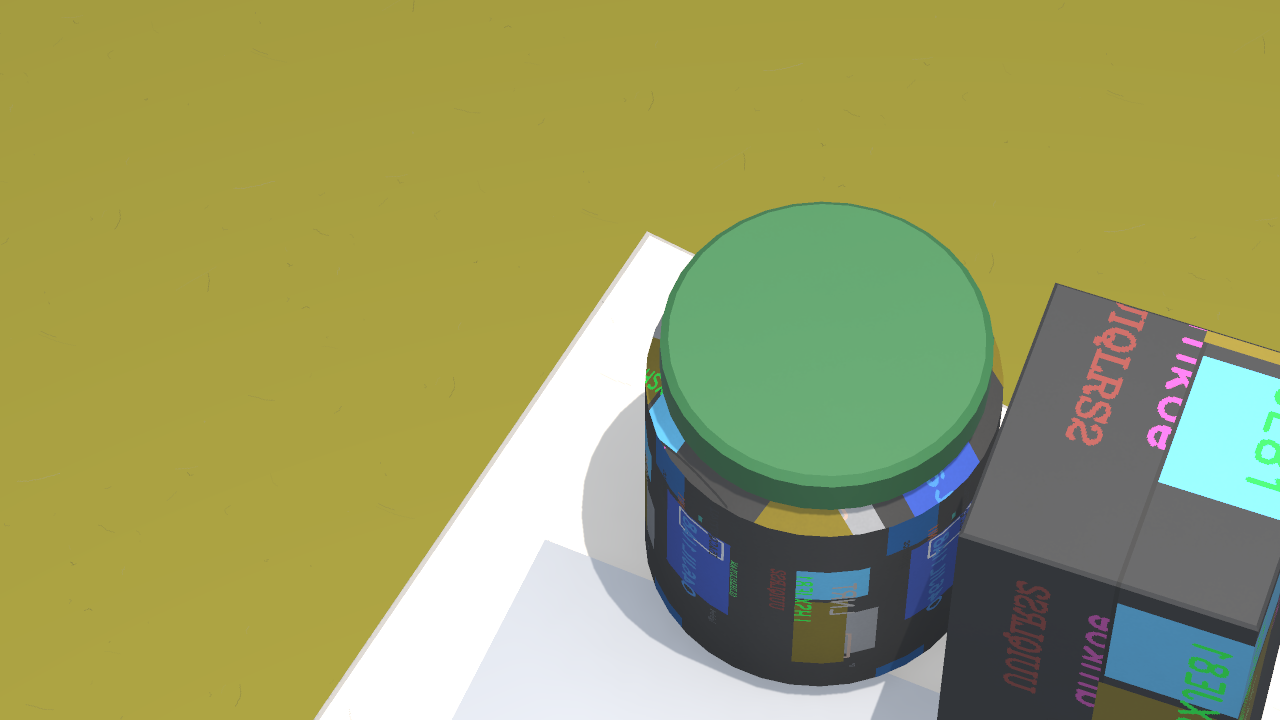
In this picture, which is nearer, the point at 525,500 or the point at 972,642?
the point at 972,642

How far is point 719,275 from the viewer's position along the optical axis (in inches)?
46.36

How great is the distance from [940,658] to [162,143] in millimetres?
1004

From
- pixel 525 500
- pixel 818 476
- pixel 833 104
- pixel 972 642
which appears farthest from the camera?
pixel 833 104

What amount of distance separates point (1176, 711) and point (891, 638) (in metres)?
0.158

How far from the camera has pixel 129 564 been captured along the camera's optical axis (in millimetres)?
2074

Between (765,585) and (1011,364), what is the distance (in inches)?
37.31

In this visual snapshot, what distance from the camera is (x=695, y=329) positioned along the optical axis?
117.0cm

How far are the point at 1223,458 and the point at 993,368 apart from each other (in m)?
0.144

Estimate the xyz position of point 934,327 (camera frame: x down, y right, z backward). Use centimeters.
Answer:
(-0.8, 7.2, -117.0)

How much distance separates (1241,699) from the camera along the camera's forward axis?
1.054 meters

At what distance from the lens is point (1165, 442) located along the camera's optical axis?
1050mm

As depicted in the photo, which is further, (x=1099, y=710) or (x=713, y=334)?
(x=713, y=334)

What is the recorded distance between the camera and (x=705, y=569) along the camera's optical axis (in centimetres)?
120.0

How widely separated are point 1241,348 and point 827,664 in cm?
19.7

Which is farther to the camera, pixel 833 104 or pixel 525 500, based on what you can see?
pixel 833 104

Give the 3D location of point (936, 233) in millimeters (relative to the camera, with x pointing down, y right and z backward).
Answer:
(-57, 133, -2161)

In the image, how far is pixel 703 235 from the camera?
7.088 feet

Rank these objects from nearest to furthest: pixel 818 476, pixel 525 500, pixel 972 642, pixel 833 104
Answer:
pixel 972 642
pixel 818 476
pixel 525 500
pixel 833 104

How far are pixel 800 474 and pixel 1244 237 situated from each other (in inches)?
40.98

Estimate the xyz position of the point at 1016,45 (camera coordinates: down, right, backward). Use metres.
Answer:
(-0.145, 0.173, -2.214)

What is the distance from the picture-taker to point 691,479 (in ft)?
3.839

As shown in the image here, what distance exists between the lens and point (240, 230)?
2162 mm
